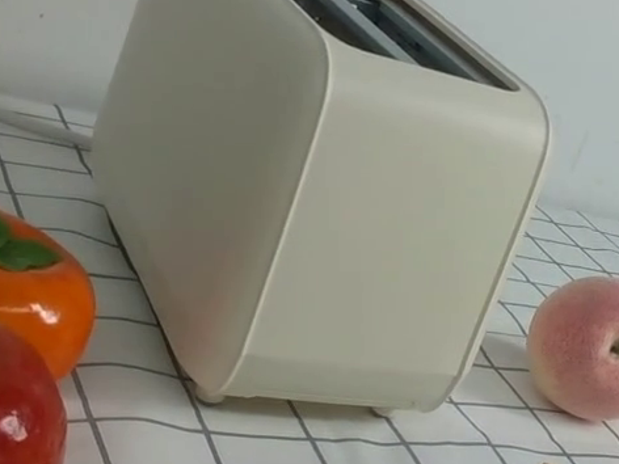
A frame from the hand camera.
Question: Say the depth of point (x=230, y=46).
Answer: It's about 0.510 m away.

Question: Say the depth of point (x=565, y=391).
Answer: It's about 0.588 m away.

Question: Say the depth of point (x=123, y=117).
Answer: It's about 0.609 m away.

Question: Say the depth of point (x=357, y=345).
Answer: It's about 0.489 m away.

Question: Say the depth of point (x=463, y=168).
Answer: It's about 0.467 m away.

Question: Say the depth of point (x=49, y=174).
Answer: It's about 0.662 m away.

